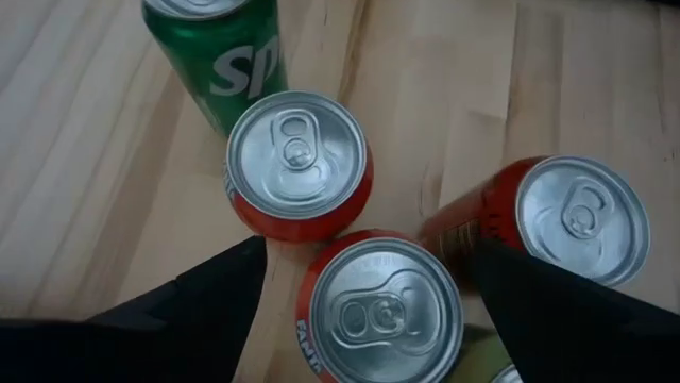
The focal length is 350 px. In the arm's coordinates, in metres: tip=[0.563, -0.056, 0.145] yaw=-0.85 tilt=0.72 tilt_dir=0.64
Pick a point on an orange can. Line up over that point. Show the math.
Orange can: pixel (384, 309)
Spot straight below the gripper: (368, 263)
Error right in the picture: about 0.005 m
Error up in the picture: about -0.016 m
Picture right, in the arm's axes = (cos(yaw), sin(yaw)) = (cos(-0.85), sin(-0.85)) = (0.660, -0.751)
Picture up, in the arm's axes = (-sin(yaw), cos(yaw)) = (0.751, 0.660)
Move = error right * picture right + error up * picture up = 0.005 * (0.660, -0.751) + (-0.016) * (0.751, 0.660) = (-0.009, -0.014) m
Goal = tip + move = (0.563, -0.056) + (-0.009, -0.014) = (0.554, -0.070) m
Length of the move = sqrt((-0.009)^2 + (-0.014)^2) = 0.017 m
Lined up before moving (within 0.02 m)? 0.017 < 0.02, so yes
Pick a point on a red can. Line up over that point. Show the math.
Red can: pixel (298, 165)
Spot straight below the gripper: (368, 263)
Error right in the picture: about -0.027 m
Error up in the picture: about 0.037 m
Picture right, in the arm's axes = (cos(yaw), sin(yaw)) = (cos(-0.85), sin(-0.85)) = (0.660, -0.751)
Picture up, in the arm's axes = (-sin(yaw), cos(yaw)) = (0.751, 0.660)
Move = error right * picture right + error up * picture up = -0.027 * (0.660, -0.751) + 0.037 * (0.751, 0.660) = (0.010, 0.045) m
Goal = tip + move = (0.563, -0.056) + (0.010, 0.045) = (0.573, -0.011) m
Length of the move = sqrt(0.010^2 + 0.045^2) = 0.046 m
Lined up before moving (within 0.02 m)? 0.046 >= 0.02, so no
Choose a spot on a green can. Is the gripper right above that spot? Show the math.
Green can: pixel (218, 48)
Spot straight below the gripper: (368, 263)
Error right in the picture: about -0.068 m
Error up in the picture: about 0.103 m
Picture right, in the arm's axes = (cos(yaw), sin(yaw)) = (cos(-0.85), sin(-0.85)) = (0.660, -0.751)
Picture up, in the arm's axes = (-sin(yaw), cos(yaw)) = (0.751, 0.660)
Move = error right * picture right + error up * picture up = -0.068 * (0.660, -0.751) + 0.103 * (0.751, 0.660) = (0.032, 0.119) m
Goal = tip + move = (0.563, -0.056) + (0.032, 0.119) = (0.595, 0.063) m
Length of the move = sqrt(0.032^2 + 0.119^2) = 0.123 m
Lined up (within 0.02 m)? 0.123 >= 0.02, so no
